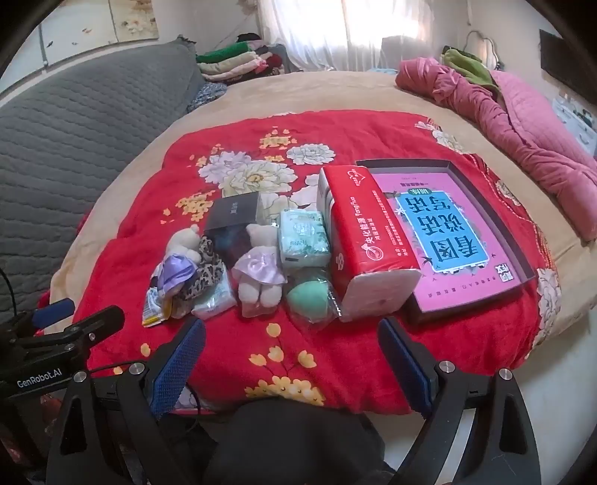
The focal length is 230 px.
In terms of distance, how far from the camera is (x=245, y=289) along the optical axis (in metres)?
0.239

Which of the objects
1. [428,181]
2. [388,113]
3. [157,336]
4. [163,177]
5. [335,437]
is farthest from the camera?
[388,113]

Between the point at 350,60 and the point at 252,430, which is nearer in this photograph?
the point at 252,430

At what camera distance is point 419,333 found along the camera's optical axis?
219mm

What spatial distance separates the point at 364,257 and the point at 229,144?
54.8 cm

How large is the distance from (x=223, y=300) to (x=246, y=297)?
0.124ft

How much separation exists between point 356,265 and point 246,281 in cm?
11.7

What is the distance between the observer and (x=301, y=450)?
0.531ft

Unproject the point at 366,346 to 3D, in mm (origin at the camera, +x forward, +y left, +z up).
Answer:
(222, -76, -95)

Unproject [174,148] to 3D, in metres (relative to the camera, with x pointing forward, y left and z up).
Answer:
(0.585, 0.365, 0.329)

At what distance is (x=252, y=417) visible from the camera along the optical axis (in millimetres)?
194

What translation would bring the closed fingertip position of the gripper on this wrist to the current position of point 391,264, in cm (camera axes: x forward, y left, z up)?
(5.7, -8.3, 2.9)

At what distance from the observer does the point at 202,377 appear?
0.721 ft

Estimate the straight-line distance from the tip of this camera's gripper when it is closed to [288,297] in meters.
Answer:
0.122

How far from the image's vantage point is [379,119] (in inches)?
22.01

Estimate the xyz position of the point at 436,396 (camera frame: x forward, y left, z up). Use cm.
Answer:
(5.8, -5.0, -4.9)

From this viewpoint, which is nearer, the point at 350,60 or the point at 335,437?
the point at 335,437

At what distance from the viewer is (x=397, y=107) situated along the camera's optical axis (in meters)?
0.689

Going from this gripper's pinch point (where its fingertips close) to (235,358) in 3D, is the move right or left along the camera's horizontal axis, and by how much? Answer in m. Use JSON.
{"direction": "left", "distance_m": 0.063}

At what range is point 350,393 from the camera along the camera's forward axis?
20.1cm

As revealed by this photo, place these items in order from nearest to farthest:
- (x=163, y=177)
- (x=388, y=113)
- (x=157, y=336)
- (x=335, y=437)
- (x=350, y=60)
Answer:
1. (x=335, y=437)
2. (x=157, y=336)
3. (x=163, y=177)
4. (x=388, y=113)
5. (x=350, y=60)

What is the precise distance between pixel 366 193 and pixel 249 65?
6.081 ft

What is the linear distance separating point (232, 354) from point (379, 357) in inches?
6.18

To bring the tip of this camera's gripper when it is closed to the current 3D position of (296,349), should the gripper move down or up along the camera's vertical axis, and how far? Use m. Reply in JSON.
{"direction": "down", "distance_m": 0.061}

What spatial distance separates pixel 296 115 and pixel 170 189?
0.438m

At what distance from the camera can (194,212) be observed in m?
0.405
